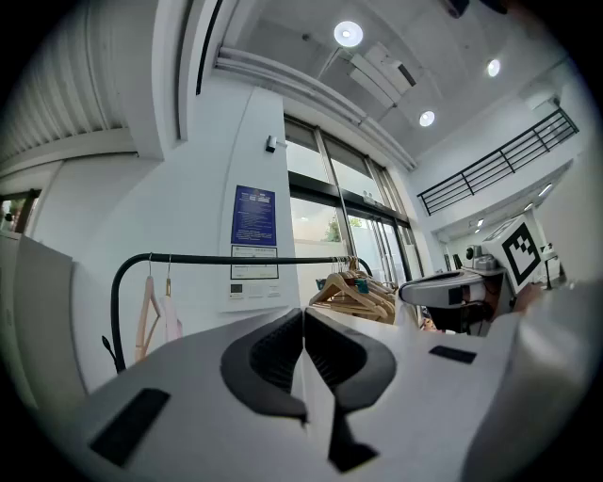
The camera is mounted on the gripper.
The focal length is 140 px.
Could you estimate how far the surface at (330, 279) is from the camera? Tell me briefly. 59 cm.
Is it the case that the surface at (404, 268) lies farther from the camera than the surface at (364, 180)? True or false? False
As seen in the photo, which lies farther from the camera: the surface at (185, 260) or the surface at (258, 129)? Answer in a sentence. The surface at (258, 129) is deeper.
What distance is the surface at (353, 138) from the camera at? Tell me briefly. About 309 cm from the camera.
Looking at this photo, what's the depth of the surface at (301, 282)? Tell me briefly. Roughly 133 cm from the viewpoint.
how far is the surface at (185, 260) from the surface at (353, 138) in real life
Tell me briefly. roughly 420 cm
